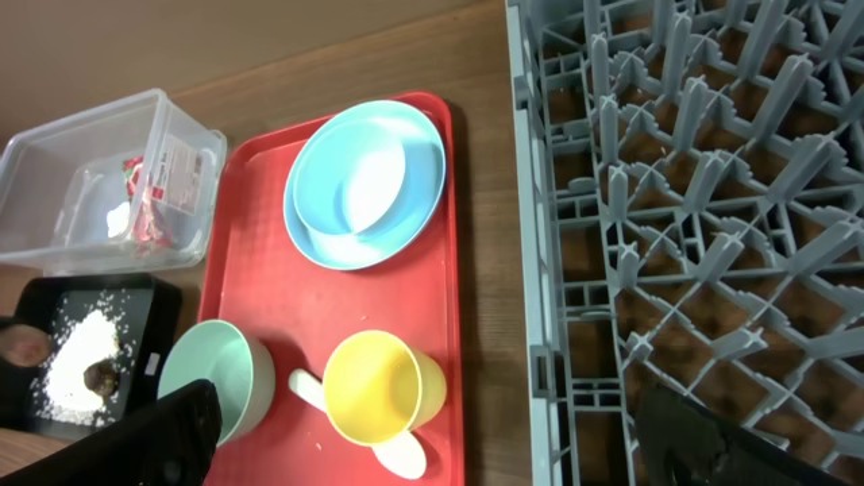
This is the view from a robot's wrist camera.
[request] How big is the gap between the gripper tips and the spoon seen at (400, 454)?
[reply] approx. 29.2 cm
